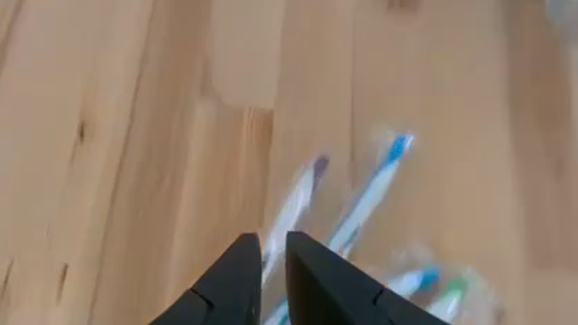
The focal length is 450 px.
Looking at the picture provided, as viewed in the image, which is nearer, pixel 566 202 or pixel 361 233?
pixel 361 233

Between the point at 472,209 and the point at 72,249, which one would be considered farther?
the point at 472,209

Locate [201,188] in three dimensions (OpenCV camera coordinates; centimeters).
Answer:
(-4.6, 1.4, 23.0)

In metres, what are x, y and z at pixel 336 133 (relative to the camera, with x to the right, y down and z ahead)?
(0.026, -0.016, 0.255)

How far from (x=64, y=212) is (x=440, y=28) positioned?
24.7cm

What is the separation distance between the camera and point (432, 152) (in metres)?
0.26

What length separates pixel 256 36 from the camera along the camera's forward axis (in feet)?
0.89

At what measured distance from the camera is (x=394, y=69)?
0.28 metres

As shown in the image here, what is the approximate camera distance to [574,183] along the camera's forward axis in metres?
0.27

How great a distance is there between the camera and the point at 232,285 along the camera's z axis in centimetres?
7.4

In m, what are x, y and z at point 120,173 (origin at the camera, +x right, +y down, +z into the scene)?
(-0.088, 0.006, 0.226)

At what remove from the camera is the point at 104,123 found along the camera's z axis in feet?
0.77

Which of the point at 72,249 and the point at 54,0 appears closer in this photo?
the point at 72,249

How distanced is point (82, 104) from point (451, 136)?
0.683 ft

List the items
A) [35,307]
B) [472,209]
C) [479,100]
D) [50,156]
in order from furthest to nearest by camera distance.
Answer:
[479,100], [472,209], [50,156], [35,307]

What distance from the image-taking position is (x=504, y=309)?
235 mm

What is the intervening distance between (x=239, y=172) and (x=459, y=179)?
121 millimetres

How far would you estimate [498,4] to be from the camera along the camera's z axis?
30.8 centimetres

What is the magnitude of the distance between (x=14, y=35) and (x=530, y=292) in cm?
31.5

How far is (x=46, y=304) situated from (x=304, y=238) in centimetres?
15.9

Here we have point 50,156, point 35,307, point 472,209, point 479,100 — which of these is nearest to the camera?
point 35,307

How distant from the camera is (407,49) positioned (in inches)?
11.19
